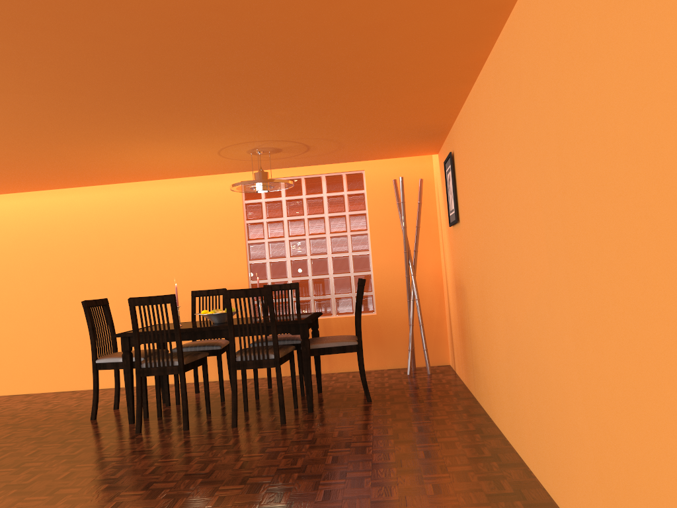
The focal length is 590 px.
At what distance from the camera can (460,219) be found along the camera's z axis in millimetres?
3694

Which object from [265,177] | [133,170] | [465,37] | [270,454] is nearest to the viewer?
[465,37]

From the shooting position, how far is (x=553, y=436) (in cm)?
198

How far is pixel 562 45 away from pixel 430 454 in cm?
181

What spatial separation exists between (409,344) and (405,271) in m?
0.59

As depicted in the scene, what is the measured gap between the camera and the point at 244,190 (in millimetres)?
4085

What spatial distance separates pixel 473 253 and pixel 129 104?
1.96 m

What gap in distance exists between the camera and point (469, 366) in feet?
12.5

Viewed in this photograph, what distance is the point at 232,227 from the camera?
5119mm

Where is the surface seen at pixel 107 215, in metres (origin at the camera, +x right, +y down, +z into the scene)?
(-2.05, -0.34, 5.19)

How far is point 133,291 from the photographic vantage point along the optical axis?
5.16 metres

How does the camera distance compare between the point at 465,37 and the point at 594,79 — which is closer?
the point at 594,79

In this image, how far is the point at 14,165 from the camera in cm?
381

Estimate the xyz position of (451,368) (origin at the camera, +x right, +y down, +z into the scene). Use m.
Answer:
(0.92, 0.93, 4.77)

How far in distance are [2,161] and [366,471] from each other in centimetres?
295

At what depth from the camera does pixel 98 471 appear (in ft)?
9.13

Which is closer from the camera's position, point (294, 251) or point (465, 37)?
point (465, 37)

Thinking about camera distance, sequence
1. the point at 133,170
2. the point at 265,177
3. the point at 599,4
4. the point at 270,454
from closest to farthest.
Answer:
the point at 599,4, the point at 270,454, the point at 265,177, the point at 133,170

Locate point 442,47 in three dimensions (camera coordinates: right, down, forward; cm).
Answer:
(42, -83, 236)

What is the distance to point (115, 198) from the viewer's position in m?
5.20

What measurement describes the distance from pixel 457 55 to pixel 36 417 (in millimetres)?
3726

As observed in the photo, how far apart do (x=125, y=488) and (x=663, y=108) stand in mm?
2437

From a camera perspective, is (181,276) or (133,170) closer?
(133,170)
